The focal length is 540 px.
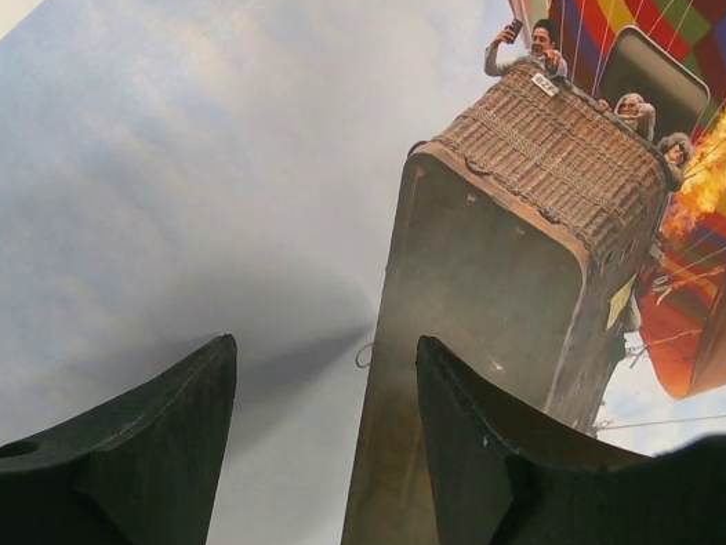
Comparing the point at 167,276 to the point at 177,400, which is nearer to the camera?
the point at 177,400

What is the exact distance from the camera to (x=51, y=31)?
4.60 inches

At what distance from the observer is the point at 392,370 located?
6.65 inches

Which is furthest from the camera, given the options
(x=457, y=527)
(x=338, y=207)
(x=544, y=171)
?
(x=544, y=171)

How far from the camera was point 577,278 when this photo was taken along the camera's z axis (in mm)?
189

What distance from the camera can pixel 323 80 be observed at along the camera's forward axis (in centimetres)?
14.3

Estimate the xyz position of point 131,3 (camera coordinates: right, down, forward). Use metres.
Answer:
(-0.053, -0.062, 0.122)

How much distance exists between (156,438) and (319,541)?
0.106m

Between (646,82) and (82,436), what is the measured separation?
0.638ft

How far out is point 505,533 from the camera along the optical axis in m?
0.066

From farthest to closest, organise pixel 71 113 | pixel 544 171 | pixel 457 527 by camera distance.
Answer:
pixel 544 171 > pixel 71 113 > pixel 457 527

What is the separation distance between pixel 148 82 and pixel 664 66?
0.165 metres

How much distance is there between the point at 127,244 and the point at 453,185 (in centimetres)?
9.4

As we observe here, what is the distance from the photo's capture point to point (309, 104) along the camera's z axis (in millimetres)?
143

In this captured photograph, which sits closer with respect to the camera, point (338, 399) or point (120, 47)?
point (120, 47)

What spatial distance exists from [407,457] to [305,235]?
0.082m

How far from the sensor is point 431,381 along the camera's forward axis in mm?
120

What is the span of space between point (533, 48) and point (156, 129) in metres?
0.115

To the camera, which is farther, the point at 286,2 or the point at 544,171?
the point at 544,171

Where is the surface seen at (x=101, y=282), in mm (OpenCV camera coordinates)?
(-64, 2, 130)

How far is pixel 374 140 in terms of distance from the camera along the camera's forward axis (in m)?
0.153

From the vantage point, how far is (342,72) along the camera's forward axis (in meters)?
0.145

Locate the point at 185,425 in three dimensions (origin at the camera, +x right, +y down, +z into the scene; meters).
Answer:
(-0.034, 0.030, 0.103)
